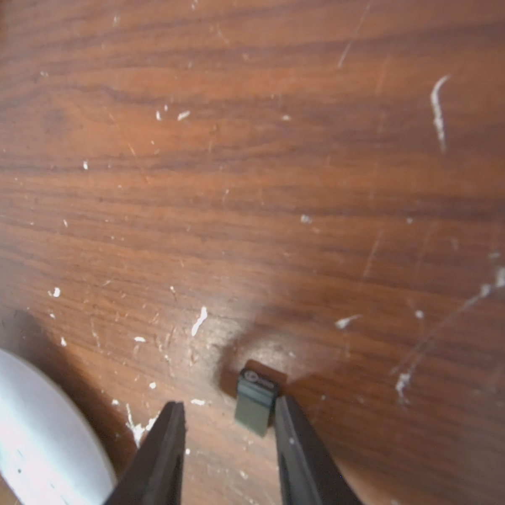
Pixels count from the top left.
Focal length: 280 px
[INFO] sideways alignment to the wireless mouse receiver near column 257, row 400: 0.012 metres right
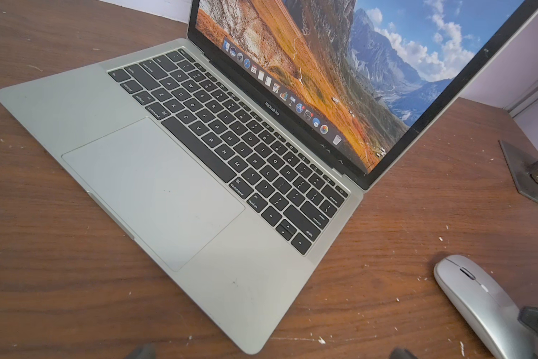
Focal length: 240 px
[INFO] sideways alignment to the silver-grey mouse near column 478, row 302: 0.235 metres right
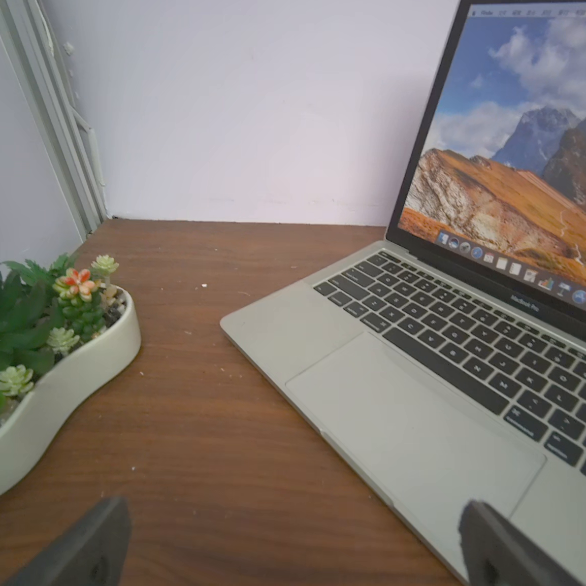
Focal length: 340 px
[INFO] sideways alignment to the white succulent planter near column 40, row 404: 0.154 metres left
